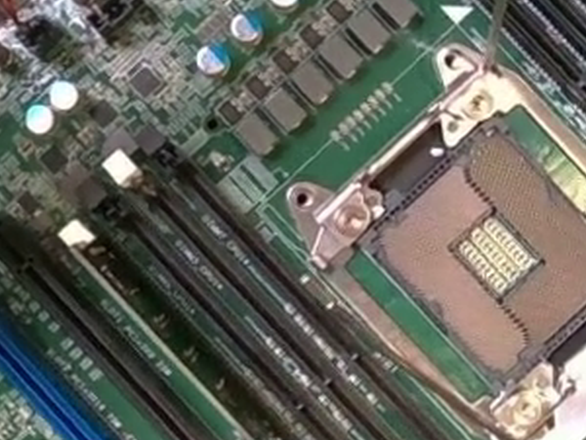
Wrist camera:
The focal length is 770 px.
Prompt: How far is point 303,159 from point 401,63, in millimetres?
Response: around 38 mm

Prompt: What is the depth value of point 522,122, in millimetres?
Response: around 218 mm

Prompt: How far back from the lens is point 278,65, in millimetres?
Response: around 213 mm

Prompt: What's the distance to point 401,63 from the camera position, in millimetres?
Response: around 215 mm

Prompt: Camera distance of point 10,4, in millimetres?
Response: around 207 mm

Prompt: How far away does point 362,22 sit from the point where this was shot, in millimetres?
Response: around 207 mm

Prompt: So how far is point 362,22 from point 278,65, in millimetres?
Response: around 26 mm

Prompt: please estimate depth for point 303,159
Report lengths in millimetres.
Response: around 215 mm

